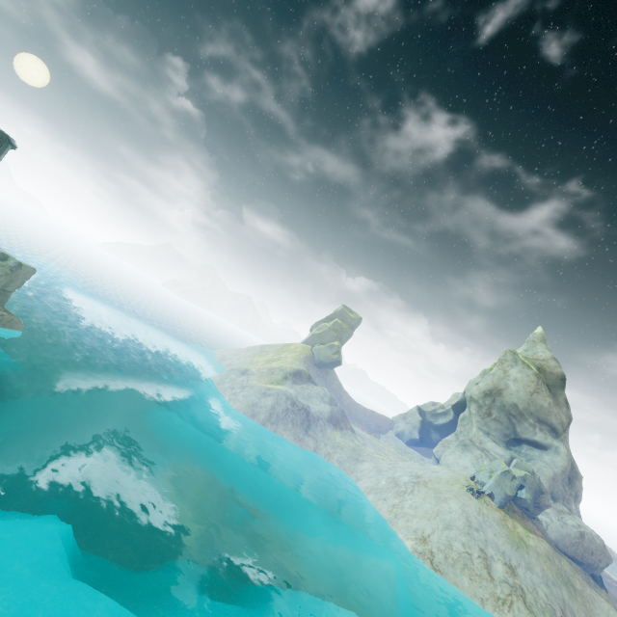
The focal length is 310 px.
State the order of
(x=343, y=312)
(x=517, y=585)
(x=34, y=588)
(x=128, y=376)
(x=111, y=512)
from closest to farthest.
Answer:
(x=34, y=588)
(x=111, y=512)
(x=517, y=585)
(x=128, y=376)
(x=343, y=312)

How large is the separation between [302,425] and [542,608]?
2809 centimetres

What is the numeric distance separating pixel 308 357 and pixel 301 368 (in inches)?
553

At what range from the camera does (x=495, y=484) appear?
34656 millimetres

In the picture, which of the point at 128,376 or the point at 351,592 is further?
the point at 128,376

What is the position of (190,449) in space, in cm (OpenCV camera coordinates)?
(-1284, 1535, 3353)

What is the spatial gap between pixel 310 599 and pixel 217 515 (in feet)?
36.7

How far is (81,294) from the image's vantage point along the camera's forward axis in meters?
78.1

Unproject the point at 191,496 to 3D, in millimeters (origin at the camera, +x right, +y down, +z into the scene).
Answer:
(-11041, 17674, 29078)

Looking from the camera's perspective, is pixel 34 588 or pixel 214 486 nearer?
pixel 34 588

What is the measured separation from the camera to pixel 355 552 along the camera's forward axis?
2736cm

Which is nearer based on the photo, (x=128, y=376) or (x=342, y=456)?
(x=342, y=456)

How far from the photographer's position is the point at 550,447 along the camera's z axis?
138 ft

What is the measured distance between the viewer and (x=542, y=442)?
1670 inches

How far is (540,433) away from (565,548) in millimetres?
14286

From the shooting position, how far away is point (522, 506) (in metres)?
35.0

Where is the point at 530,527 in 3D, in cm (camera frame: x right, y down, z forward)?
(2377, 2346, 3300)

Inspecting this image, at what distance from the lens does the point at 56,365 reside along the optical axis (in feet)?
148

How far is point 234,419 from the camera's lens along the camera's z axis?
3916cm

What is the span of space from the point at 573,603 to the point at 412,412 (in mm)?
37813

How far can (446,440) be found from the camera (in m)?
49.3

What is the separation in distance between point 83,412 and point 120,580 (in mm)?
24693

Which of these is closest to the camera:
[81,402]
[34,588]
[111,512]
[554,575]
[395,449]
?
[34,588]
